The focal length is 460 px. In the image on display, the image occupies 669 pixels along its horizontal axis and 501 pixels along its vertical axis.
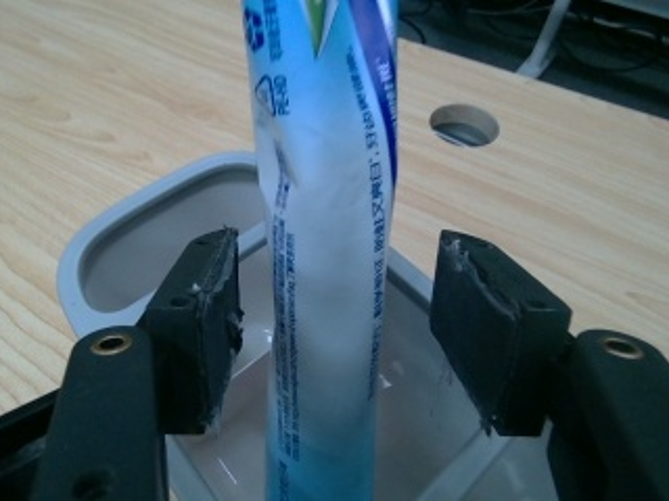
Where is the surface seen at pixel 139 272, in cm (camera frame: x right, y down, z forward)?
(-6.1, 0.7, 13.7)

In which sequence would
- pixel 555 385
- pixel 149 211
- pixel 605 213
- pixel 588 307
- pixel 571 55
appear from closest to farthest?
pixel 555 385 → pixel 149 211 → pixel 588 307 → pixel 605 213 → pixel 571 55

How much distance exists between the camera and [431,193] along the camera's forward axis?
0.299m

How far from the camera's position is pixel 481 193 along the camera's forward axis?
30.1 centimetres

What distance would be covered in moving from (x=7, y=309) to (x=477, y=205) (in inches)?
11.08

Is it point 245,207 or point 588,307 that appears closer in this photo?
point 245,207

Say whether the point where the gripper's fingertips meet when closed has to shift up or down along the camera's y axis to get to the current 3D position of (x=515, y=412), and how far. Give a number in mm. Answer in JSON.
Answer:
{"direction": "down", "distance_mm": 19}

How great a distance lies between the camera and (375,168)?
0.088m

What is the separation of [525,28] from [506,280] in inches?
75.76

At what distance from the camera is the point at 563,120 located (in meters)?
0.349

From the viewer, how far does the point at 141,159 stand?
306 mm

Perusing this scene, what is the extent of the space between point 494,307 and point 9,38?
49.8 cm

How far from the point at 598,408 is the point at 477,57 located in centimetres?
171.9

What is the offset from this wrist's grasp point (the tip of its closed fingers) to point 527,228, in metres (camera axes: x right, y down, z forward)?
(0.116, -0.022, 0.172)

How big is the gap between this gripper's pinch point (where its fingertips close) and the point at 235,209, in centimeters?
5.7

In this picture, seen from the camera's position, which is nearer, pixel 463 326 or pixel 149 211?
pixel 463 326

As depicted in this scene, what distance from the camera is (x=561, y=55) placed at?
1.630 metres

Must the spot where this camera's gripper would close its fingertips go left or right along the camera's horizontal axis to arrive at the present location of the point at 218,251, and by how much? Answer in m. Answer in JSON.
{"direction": "left", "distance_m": 0.025}

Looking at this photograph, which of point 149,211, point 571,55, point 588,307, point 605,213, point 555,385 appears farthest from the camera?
point 571,55

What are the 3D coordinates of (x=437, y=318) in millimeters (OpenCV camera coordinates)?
(23, 15, 103)

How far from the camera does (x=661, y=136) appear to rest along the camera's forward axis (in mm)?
341

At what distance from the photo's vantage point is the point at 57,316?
0.232m

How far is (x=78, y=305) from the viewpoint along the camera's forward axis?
11.1 cm

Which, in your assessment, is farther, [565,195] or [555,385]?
[565,195]

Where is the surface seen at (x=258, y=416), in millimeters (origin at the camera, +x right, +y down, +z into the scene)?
(-35, 75, 202)

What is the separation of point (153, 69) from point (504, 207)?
11.71 inches

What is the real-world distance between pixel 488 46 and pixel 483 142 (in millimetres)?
1485
